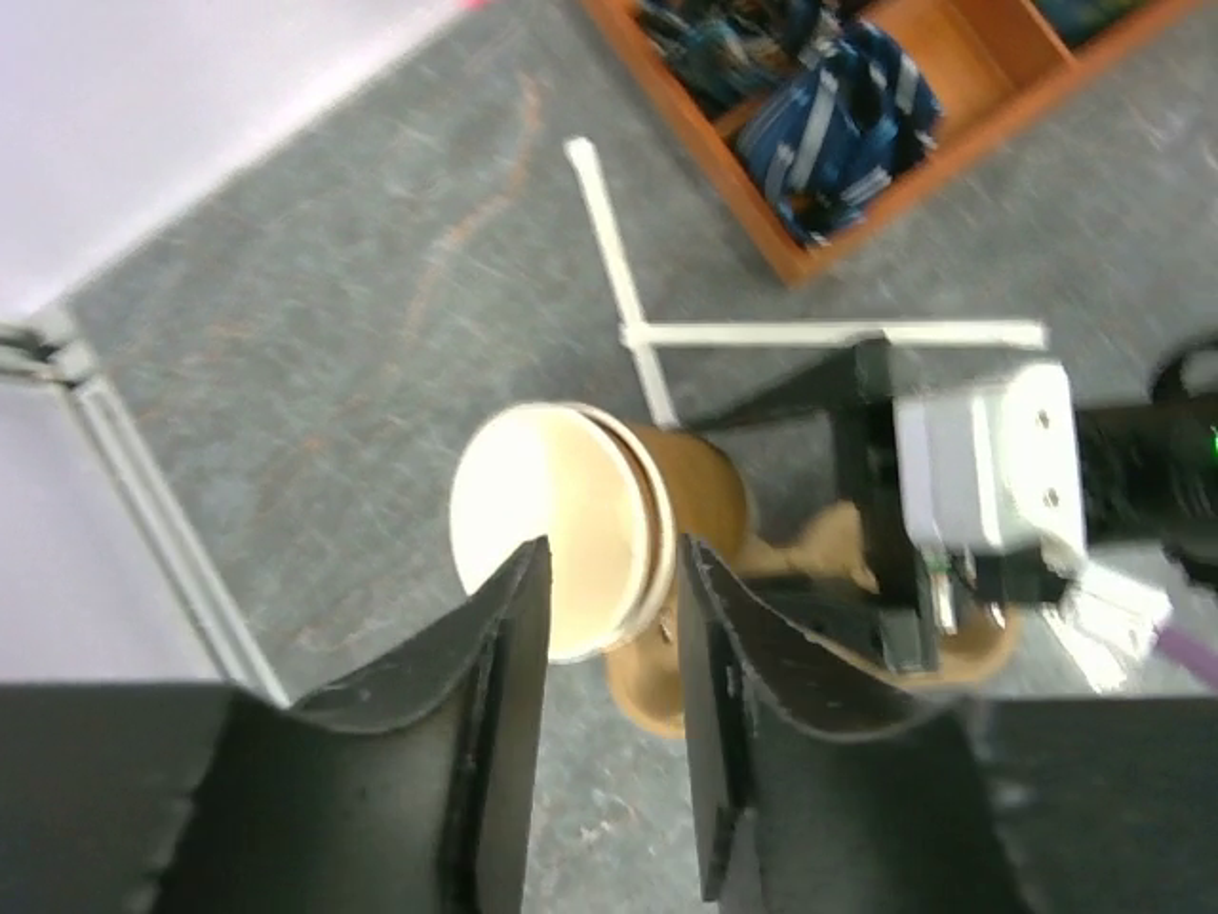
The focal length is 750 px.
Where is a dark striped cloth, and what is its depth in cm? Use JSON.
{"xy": [851, 122], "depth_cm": 36.9}
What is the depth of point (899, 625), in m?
0.240
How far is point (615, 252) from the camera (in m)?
0.454
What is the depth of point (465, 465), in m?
0.284
